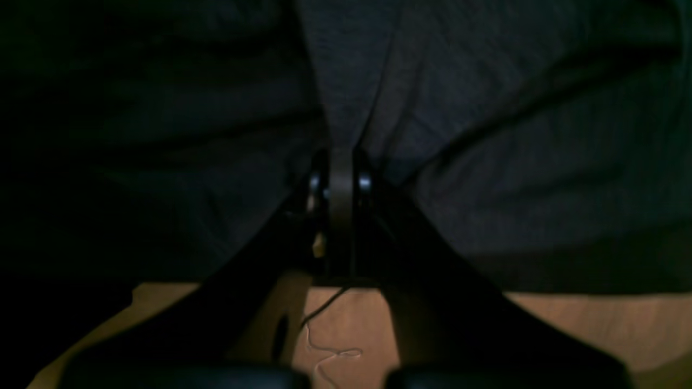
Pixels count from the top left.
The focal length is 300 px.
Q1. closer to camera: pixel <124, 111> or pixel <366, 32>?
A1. Pixel <366, 32>.

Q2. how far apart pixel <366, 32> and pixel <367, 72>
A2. About 0.8 in.

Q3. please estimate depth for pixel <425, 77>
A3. About 6.3 in.

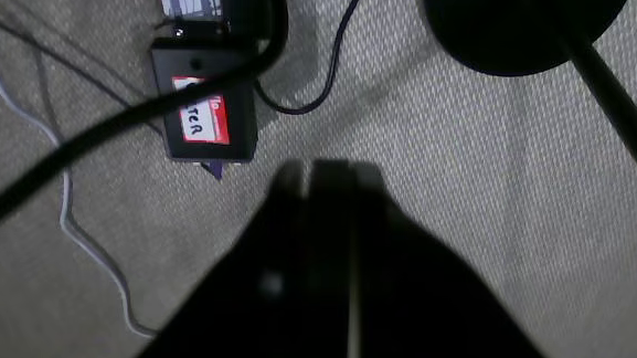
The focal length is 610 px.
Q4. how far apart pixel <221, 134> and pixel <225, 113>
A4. About 1.0 in.

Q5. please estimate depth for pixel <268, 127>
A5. About 26.9 in.

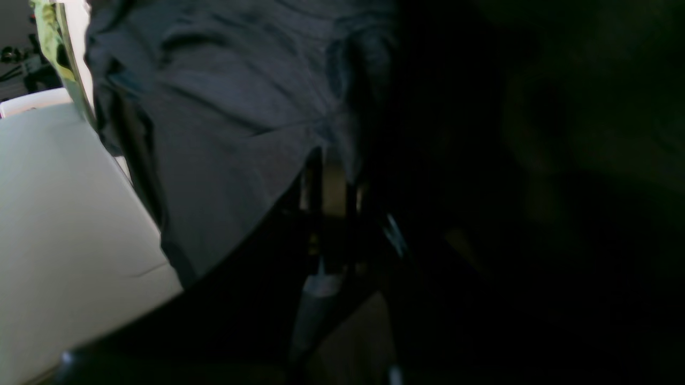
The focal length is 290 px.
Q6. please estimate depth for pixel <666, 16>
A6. About 2.7 in.

